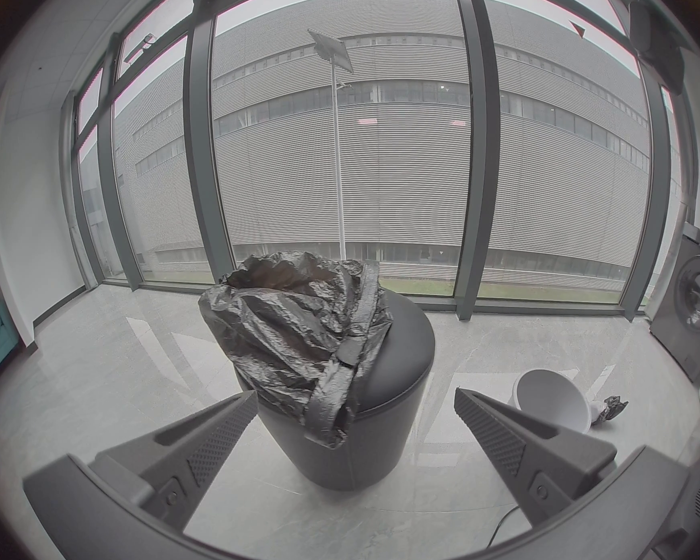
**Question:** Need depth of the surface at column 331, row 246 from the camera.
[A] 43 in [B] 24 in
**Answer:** A

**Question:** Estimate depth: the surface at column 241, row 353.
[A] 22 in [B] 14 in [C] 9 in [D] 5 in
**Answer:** C

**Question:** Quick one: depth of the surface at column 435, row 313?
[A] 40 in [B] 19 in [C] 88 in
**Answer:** A

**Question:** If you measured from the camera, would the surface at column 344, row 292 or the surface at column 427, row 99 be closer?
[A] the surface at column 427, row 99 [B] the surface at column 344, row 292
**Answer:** B

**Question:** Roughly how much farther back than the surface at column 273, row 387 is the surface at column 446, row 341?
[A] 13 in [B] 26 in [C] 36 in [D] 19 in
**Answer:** B

